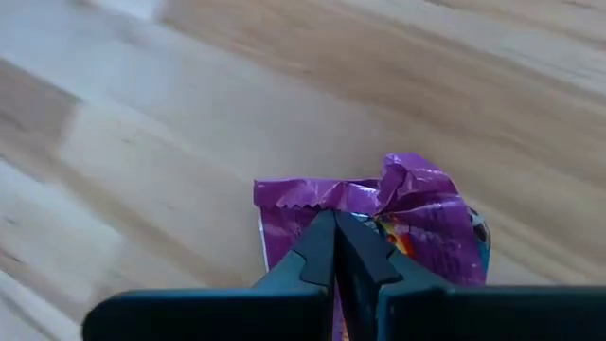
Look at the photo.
**Question:** closer to camera: the crumpled purple packet @ (416, 213) or the spot at pixel (361, 311)? Tell me briefly.
**Answer:** It's the spot at pixel (361, 311).

**Question:** Which one is farther, camera-wise: the spot at pixel (149, 173) or the spot at pixel (562, 165)? Tell me briefly.
**Answer:** The spot at pixel (149, 173).

**Question:** I need to know which of the spot at pixel (574, 220) and the spot at pixel (206, 75) is farther from the camera. Tell me briefly.
**Answer:** I think the spot at pixel (206, 75).

**Question:** What distance is the spot at pixel (220, 174) from the camera at? In mm, please. Tell me briefly.
**Answer:** About 120 mm.

**Question:** How far is the spot at pixel (319, 140) from where the picture was taken? In mm, please. Tell me briefly.
**Answer:** Estimated at 113 mm.

